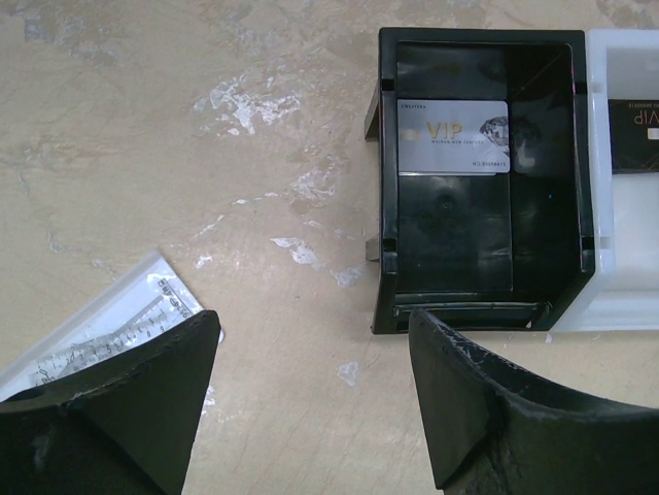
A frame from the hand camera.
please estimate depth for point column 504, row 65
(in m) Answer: approx. 0.247 metres
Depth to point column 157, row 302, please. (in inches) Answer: approx. 11.3 inches
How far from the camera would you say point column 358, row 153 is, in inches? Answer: approx. 11.8 inches
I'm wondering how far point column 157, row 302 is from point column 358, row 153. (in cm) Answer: approx. 18.3 centimetres
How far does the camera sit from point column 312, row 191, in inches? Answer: approx. 11.7 inches
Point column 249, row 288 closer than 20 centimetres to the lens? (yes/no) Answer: no
